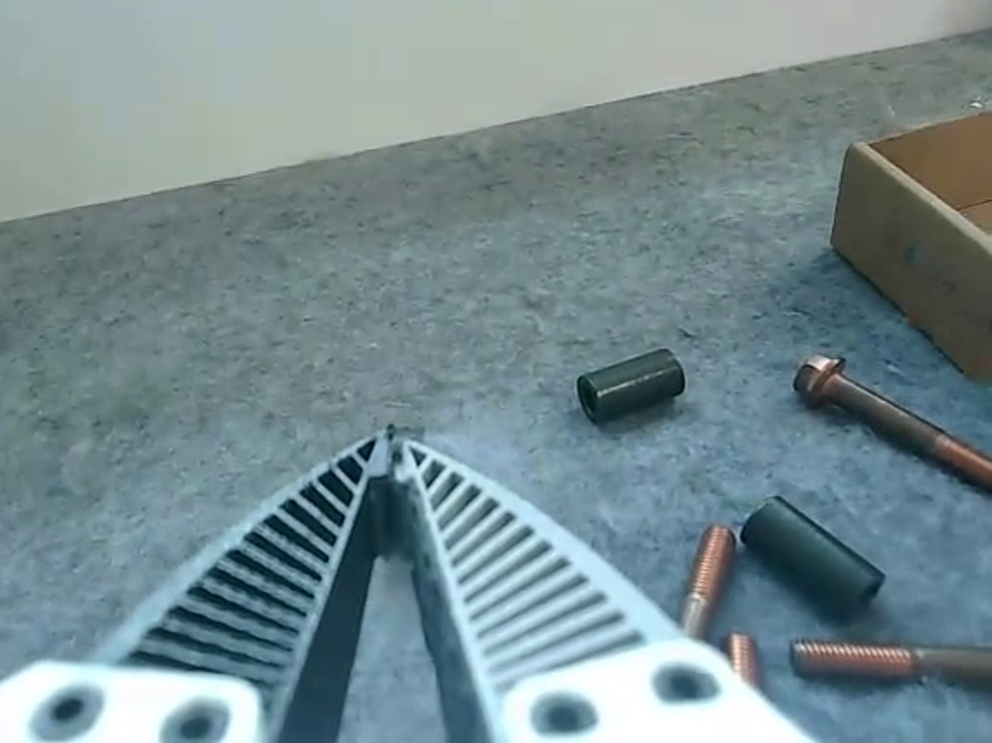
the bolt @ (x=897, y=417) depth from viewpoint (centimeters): 25.7
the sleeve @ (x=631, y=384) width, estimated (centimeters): 1.7
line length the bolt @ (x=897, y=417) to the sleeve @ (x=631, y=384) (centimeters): 8.5
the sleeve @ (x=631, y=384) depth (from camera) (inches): 10.8
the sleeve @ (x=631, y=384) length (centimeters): 3.7
